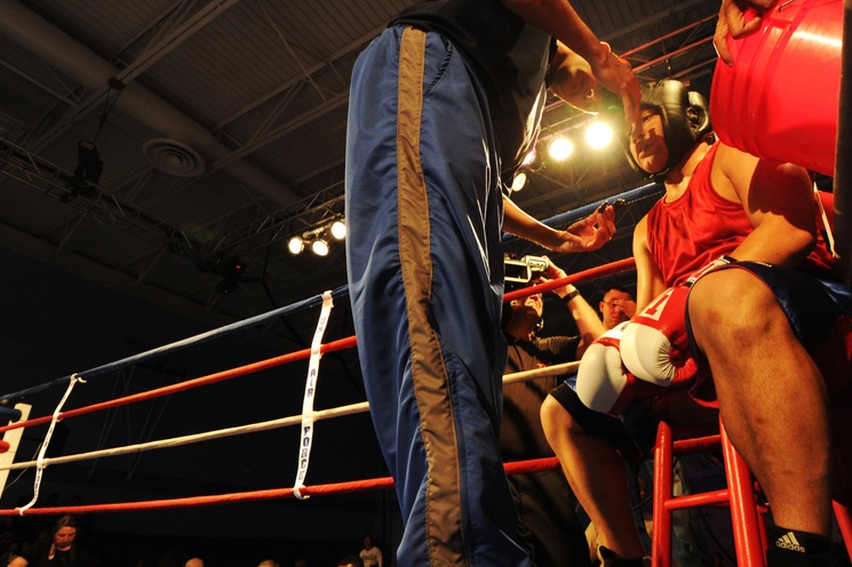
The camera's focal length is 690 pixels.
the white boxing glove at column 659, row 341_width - 0.15 m
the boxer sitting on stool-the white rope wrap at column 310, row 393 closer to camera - The boxer sitting on stool
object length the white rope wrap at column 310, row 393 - 0.79 m
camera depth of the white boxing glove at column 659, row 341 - 1.48 m
